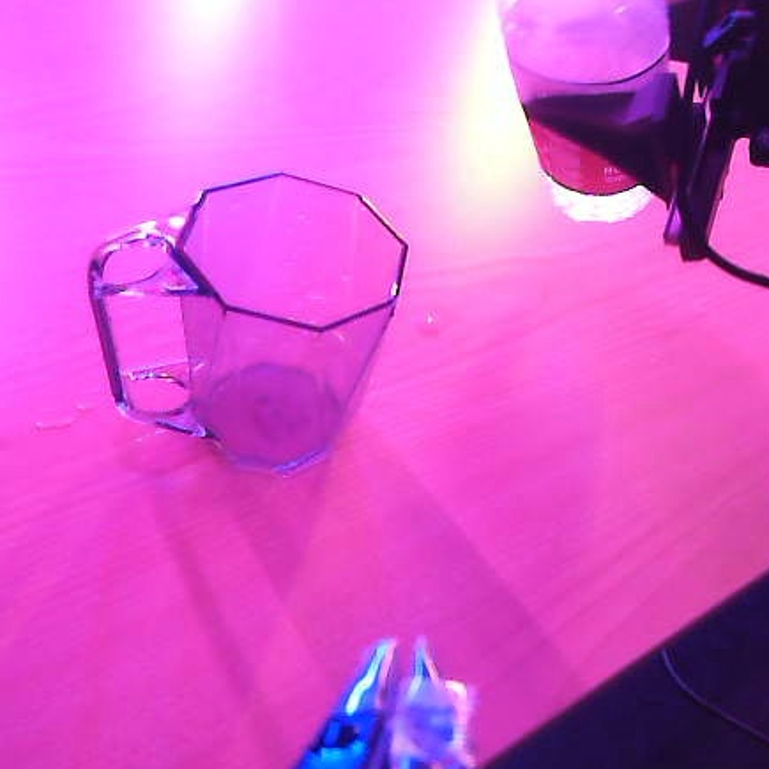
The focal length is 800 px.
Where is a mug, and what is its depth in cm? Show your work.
Position in the image: (244, 312)
Edges: (100, 248), (372, 358)
Apparent size = sqrt((372 - 100)**2 + (358 - 248)**2) = 293 px
Real size ~ 10.0 cm
Depth = focal length * real size / apparent size = 800 * 10.0 / 293 = 27.3 cm
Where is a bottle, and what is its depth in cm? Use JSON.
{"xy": [586, 32], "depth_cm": 33.8}
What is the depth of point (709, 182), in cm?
33.4
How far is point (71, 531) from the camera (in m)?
0.30
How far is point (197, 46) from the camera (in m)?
0.54
